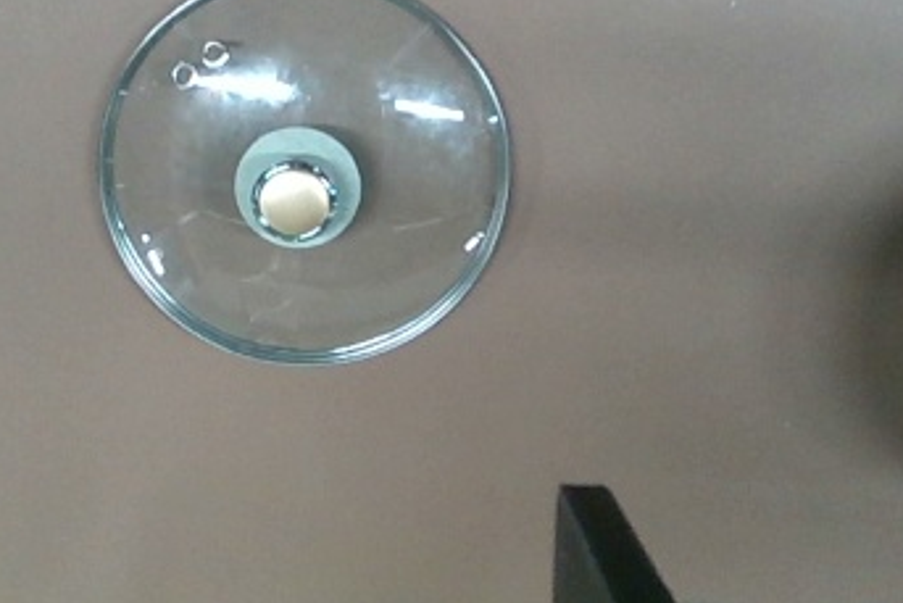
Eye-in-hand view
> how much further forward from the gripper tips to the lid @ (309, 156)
I'd say 39.5 centimetres.
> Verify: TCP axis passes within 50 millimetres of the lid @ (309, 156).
Yes.
